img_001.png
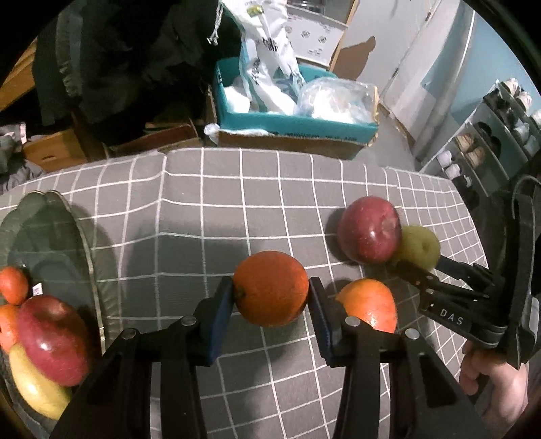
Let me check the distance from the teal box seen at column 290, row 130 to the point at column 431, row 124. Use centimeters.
130.1cm
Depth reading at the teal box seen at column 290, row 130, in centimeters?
34.7cm
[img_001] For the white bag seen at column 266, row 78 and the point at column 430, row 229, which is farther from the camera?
the white bag seen at column 266, row 78
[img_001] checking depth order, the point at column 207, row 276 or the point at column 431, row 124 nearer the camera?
the point at column 207, row 276
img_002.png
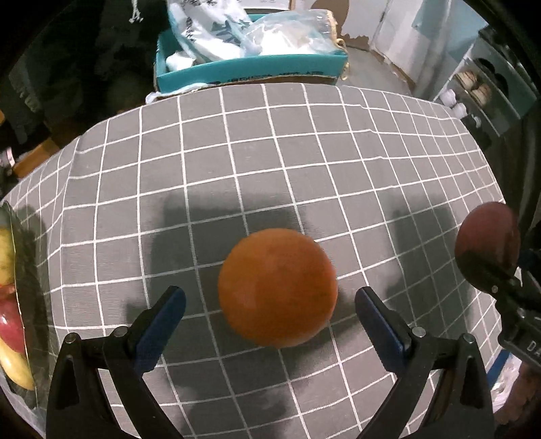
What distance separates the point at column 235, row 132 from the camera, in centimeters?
16.6cm
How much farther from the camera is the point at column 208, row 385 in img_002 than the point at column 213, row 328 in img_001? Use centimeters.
3.4cm
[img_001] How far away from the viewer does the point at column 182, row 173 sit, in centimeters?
18.4cm
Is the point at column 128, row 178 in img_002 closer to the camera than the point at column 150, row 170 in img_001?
yes
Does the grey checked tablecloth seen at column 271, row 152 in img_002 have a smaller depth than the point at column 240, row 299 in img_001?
no
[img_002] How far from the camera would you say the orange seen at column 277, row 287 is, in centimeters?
8.8cm
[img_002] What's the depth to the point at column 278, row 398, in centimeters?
10.9cm
